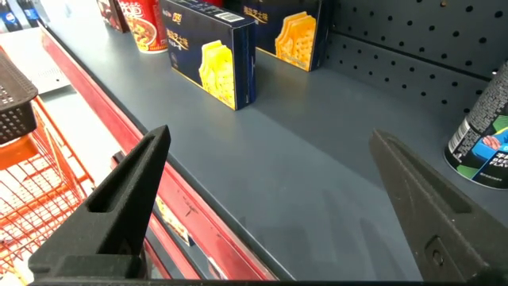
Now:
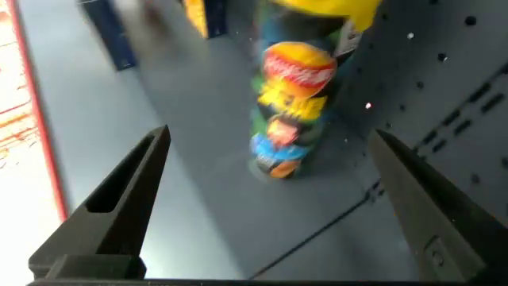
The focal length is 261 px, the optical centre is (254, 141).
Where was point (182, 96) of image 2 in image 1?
[323, 122]
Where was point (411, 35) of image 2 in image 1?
out of view
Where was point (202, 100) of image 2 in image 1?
[345, 121]
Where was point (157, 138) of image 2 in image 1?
on the gripper
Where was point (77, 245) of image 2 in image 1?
on the gripper
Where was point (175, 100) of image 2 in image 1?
[319, 126]
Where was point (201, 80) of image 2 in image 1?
[328, 106]
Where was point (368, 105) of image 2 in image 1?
out of view
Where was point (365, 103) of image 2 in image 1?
out of view
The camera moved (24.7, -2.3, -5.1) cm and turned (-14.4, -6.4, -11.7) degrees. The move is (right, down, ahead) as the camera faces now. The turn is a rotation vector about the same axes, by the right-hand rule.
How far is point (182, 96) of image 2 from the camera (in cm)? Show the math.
Same point in image 1: (323, 122)
Lens distortion: small
With the camera's turn undone = (323, 122) rotated by (14.4, 6.4, 11.7) degrees = (369, 71)
Shift in x = 369 − 182 = 187 px
Pixels from centre = 369 − 254 = 115 px
Depth = (focal length × move right − pixels from centre × move ahead) / shift = (261 × 24.7 − 115 × (-5.1)) / 187 = (6446.7 − (-586.5)) / 187 = 7033.2 / 187 = 37.6 cm
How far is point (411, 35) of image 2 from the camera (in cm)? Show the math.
Same point in image 1: out of view, so can't triangulate
Estimated depth ≈ 18.1 cm
